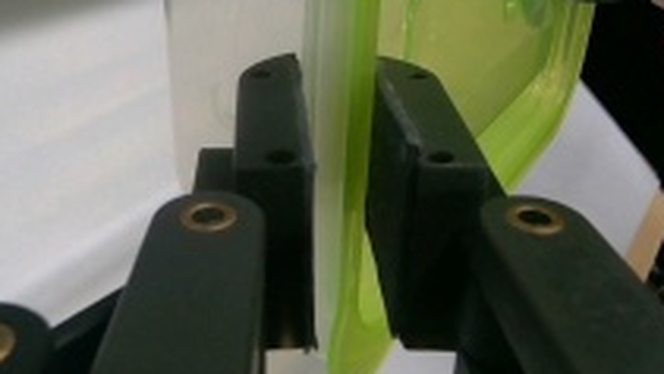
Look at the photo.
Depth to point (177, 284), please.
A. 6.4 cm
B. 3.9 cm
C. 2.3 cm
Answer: A.
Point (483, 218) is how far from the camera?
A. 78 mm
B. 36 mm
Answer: A.
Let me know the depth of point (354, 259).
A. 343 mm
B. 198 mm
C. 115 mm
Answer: C.
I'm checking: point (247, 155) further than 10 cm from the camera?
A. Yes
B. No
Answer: B.
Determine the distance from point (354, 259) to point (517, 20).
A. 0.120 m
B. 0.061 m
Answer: A.
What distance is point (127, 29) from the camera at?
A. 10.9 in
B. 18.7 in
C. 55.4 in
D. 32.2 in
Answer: A.
